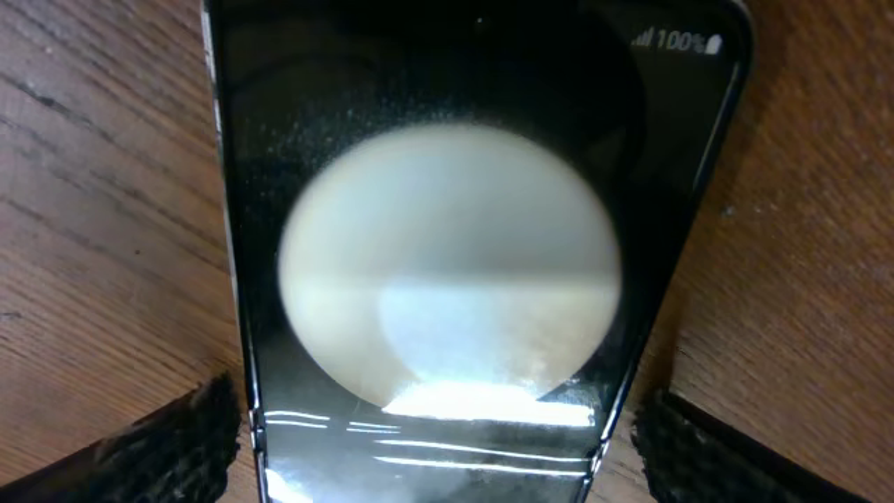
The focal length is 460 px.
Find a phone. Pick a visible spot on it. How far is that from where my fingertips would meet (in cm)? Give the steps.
Where the fingertips would meet: at (443, 412), depth ≈ 9.5 cm
Phone: at (606, 77), depth ≈ 6.6 cm
Ahead = object depth − fingertip depth = 6.6 − 9.5 = -2.9 cm
Right of the fingertips ≈ 2.4 cm
Down from the fingertips ≈ -5.9 cm
Distance = √(ahead² + right² + down²) = √((-2.9)² + 2.4² + (-5.9)²) = 7.0 cm
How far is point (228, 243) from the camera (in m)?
0.084
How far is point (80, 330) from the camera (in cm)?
9.3
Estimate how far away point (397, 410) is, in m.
0.091
